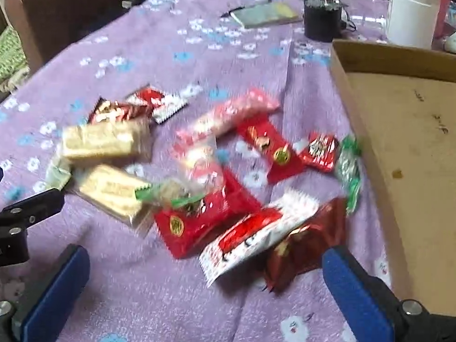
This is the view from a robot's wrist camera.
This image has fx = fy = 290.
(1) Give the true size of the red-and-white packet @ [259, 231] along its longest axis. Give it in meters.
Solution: 0.079m.
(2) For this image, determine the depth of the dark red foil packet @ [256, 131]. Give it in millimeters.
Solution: 241mm.
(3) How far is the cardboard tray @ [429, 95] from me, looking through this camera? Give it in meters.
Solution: 0.250m.
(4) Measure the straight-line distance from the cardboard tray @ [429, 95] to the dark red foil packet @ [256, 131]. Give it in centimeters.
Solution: 22.3cm.
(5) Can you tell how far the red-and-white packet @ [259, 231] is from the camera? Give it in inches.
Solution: 6.2in.
